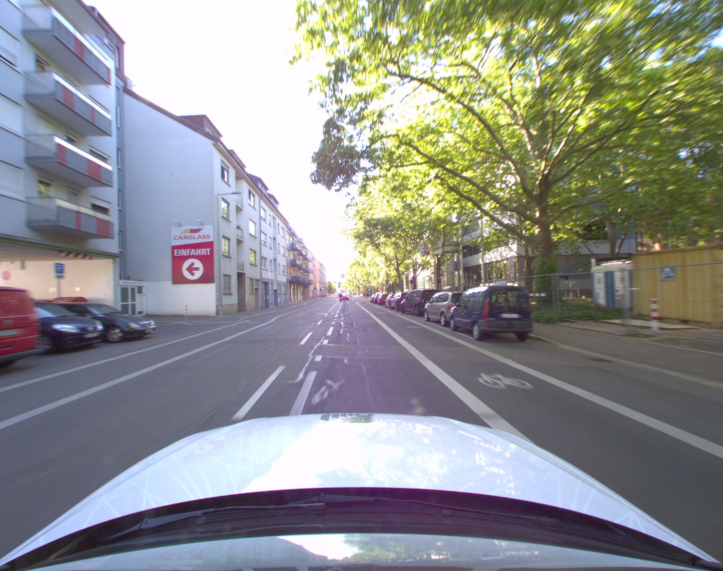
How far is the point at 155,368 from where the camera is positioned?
663cm

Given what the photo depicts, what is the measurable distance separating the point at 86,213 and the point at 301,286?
165ft

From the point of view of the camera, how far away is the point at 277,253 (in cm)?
4301

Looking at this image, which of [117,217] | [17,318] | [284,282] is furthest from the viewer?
[284,282]

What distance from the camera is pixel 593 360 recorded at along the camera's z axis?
757 cm

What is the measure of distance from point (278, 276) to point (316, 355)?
3680 cm

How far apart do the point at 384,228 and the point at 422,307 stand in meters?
9.60

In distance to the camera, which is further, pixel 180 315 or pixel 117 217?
pixel 180 315

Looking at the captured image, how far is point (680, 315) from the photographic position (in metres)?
11.8

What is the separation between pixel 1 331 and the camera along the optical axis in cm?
644

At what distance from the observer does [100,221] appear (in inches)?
638

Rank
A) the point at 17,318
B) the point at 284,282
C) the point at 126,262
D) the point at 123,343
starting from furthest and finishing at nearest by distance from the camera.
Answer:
the point at 284,282, the point at 126,262, the point at 123,343, the point at 17,318

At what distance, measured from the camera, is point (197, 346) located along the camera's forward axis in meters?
9.56

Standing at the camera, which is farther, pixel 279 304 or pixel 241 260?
pixel 279 304

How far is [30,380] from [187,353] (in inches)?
121

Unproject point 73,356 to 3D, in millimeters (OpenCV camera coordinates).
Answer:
(-7795, 1904, 8259)

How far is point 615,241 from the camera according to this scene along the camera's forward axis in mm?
33728

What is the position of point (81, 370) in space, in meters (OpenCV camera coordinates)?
(-6.14, 1.83, 6.71)

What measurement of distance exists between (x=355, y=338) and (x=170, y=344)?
6152 mm

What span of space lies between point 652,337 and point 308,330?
423 inches

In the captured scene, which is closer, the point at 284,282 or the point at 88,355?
the point at 88,355

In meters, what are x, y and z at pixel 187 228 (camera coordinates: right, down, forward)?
(-12.24, -3.98, 22.03)

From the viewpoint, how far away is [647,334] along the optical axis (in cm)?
1004
